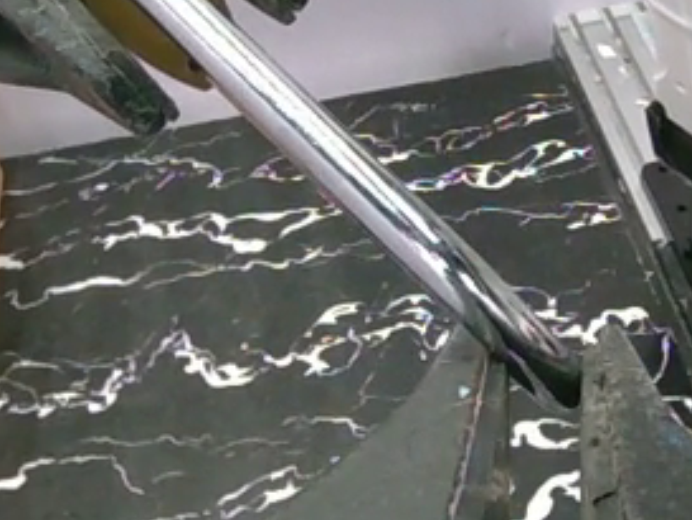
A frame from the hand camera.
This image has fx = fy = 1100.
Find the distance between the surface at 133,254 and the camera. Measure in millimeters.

Around 760 millimeters.

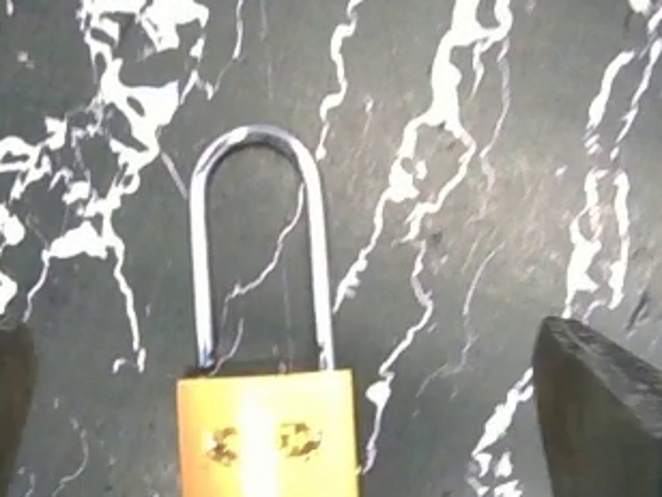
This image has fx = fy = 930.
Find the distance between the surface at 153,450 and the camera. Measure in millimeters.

Around 313 millimeters.

